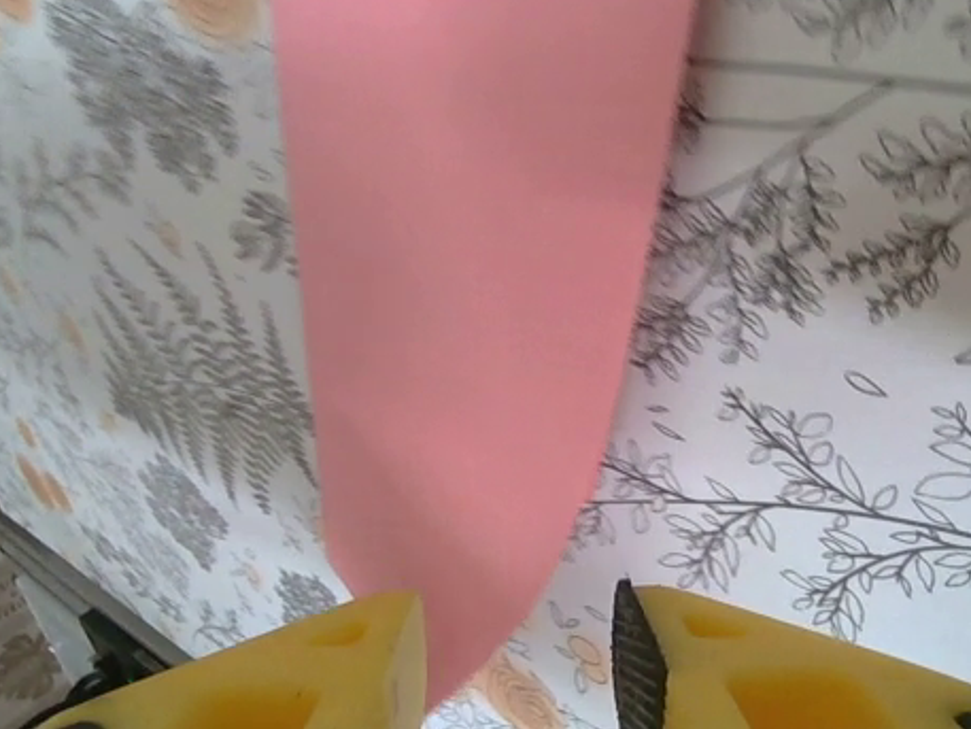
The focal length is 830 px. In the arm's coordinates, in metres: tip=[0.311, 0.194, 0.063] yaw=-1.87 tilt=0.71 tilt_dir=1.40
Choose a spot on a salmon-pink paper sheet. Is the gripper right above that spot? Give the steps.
Salmon-pink paper sheet: at (481, 32)
Where the gripper would land: (749, 396)
Offset right in the image ≈ -0.053 m
Offset up in the image ≈ 0.050 m
Image right, in the arm's axes = (cos(yaw), sin(yaw)) = (cos(-1.87), sin(-1.87)) = (-0.295, -0.956)
Image up, in the arm's axes = (-sin(yaw), cos(yaw)) = (0.956, -0.295)
Move = offset right * image right + offset up * image up = -0.053 * (-0.295, -0.956) + 0.050 * (0.956, -0.295) = (0.063, 0.036) m
Target = tip + move = (0.311, 0.194) + (0.063, 0.036) = (0.374, 0.230) m
Distance to move = sqrt(0.063^2 + 0.036^2) = 0.073 m
Lined up (within 0.02 m)? 0.073 >= 0.02, so no
